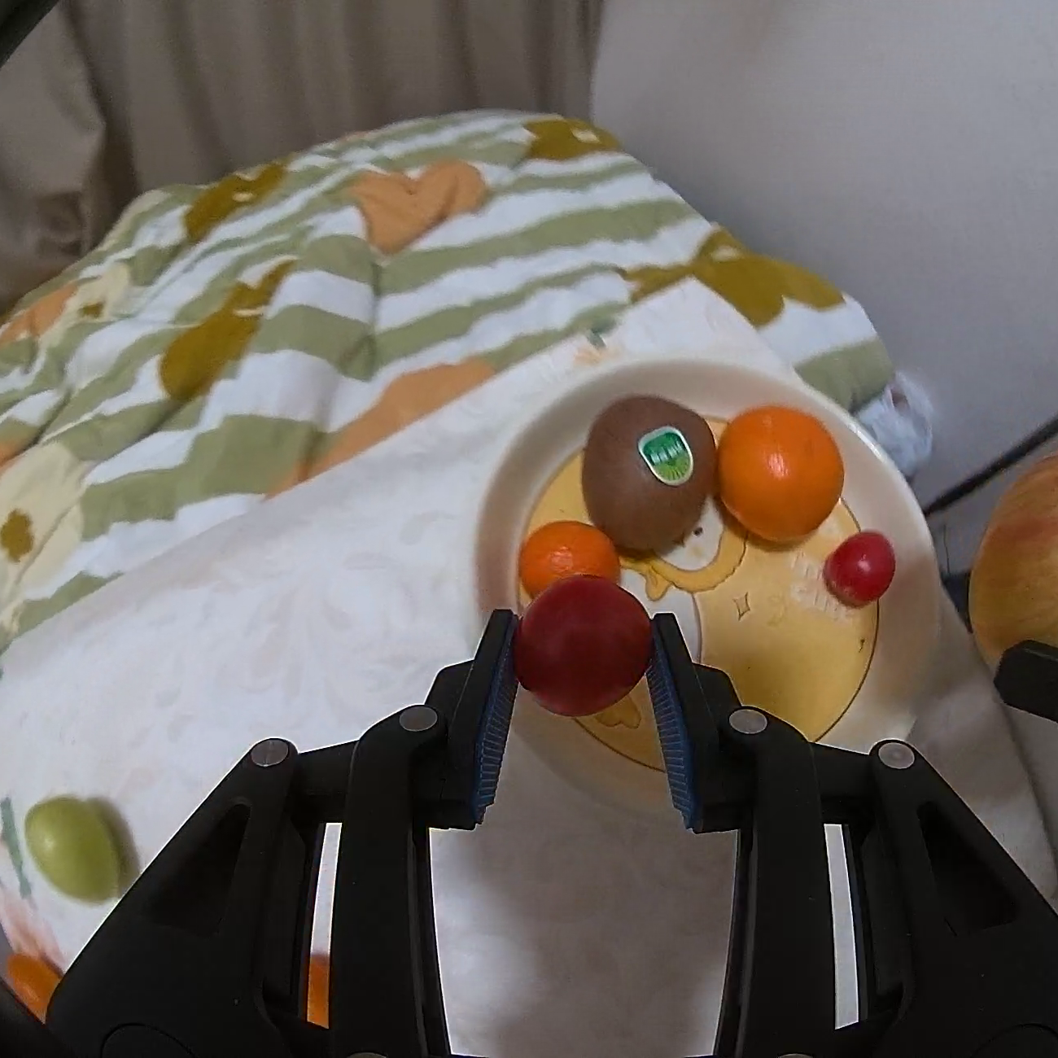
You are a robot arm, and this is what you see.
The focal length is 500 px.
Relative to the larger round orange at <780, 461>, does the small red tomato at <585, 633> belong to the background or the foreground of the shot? the foreground
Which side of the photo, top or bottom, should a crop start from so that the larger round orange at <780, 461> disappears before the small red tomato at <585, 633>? top
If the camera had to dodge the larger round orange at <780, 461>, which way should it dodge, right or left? left
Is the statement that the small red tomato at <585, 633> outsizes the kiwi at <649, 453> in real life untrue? yes
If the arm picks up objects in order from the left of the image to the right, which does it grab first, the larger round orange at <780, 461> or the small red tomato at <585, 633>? the small red tomato
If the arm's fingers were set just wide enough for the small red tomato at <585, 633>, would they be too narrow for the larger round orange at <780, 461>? yes
